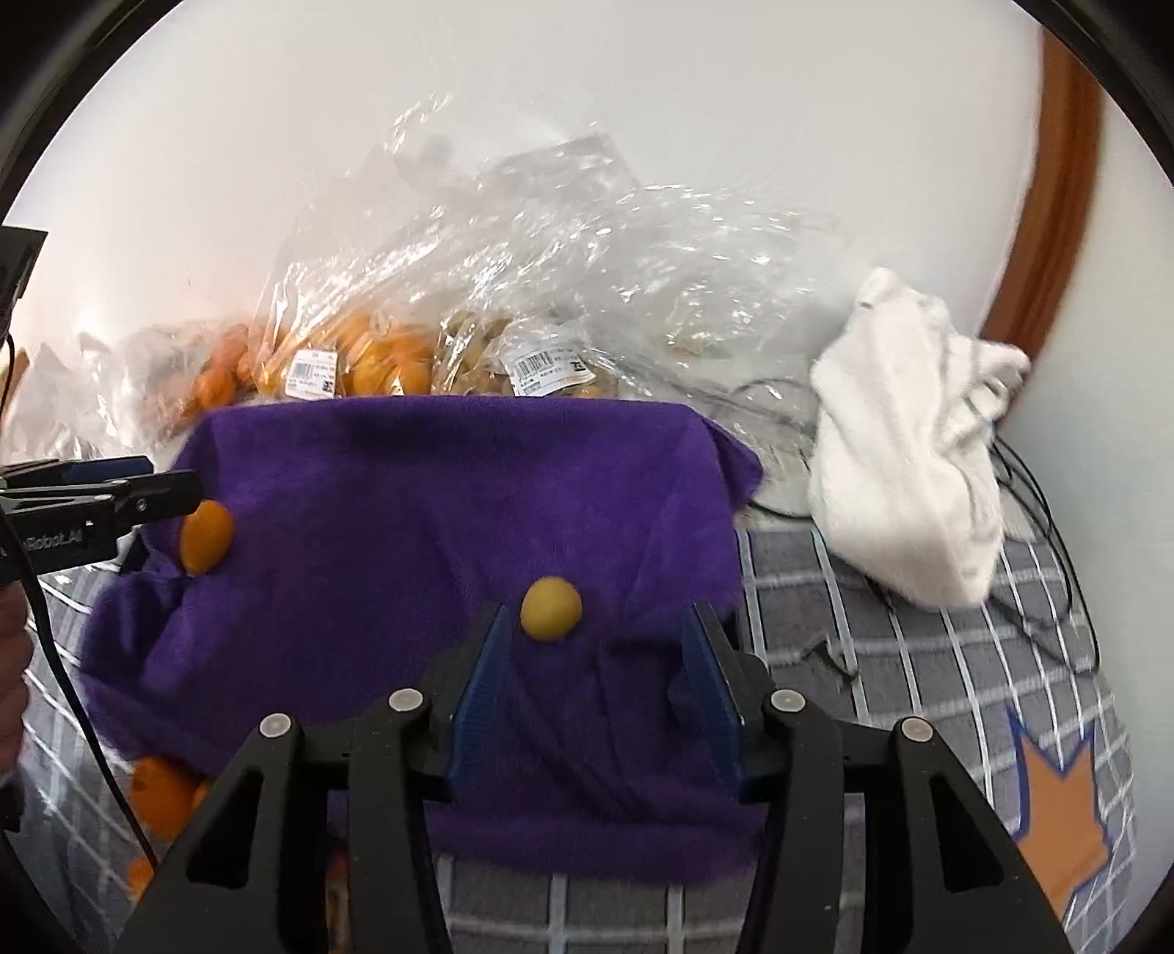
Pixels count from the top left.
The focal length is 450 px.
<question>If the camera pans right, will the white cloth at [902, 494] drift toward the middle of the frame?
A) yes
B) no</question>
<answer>A</answer>
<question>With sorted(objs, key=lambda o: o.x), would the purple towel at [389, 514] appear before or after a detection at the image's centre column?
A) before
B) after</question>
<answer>A</answer>
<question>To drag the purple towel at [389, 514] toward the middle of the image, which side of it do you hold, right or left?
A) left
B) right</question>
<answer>B</answer>
